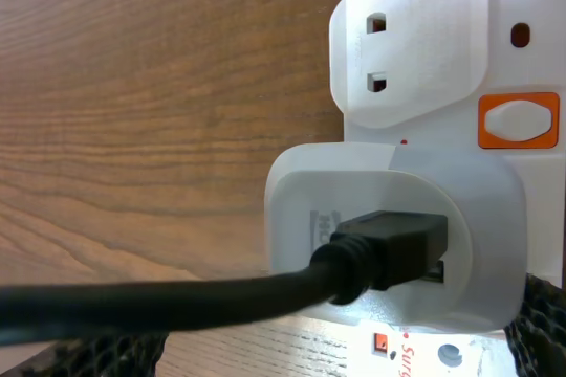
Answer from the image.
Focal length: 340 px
Q1. Does the extended centerline of the gripper come within 0.7in of the white plug seen at <306, 194>? Yes or no?
A1. no

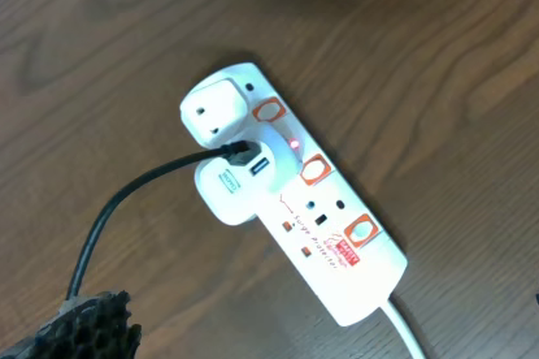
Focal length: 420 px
Q2. Does the extended centerline of the gripper come within 2in of the plug seen at <229, 185>? Yes or no?
A2. no

